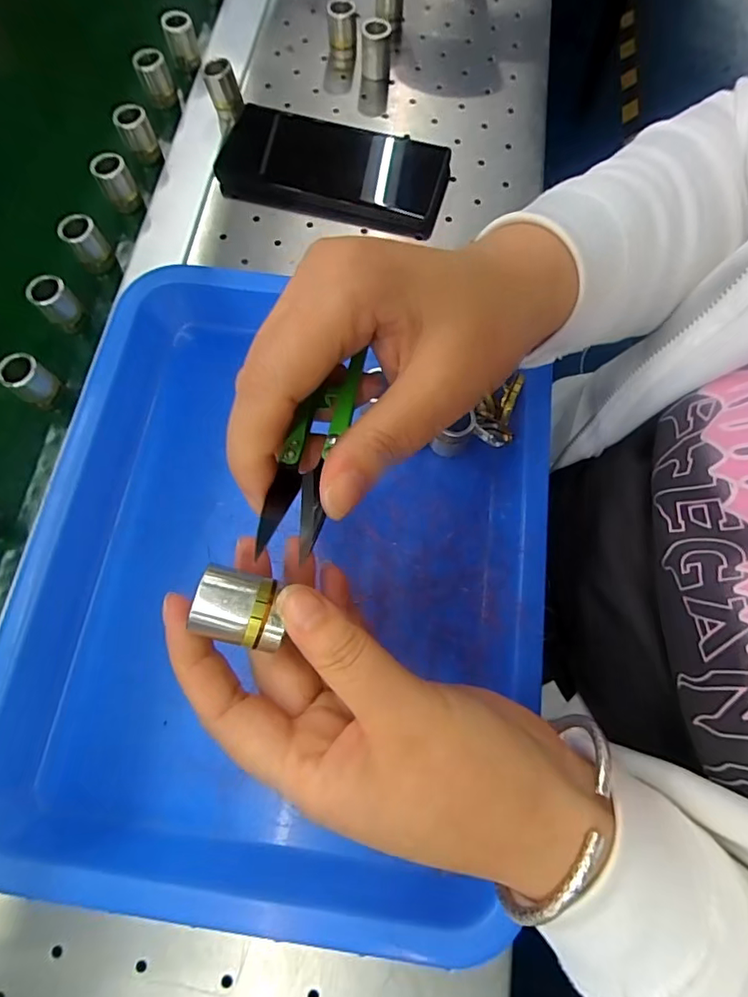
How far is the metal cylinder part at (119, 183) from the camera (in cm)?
36.1
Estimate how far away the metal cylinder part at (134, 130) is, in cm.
37.7
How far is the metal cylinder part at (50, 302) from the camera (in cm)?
32.6
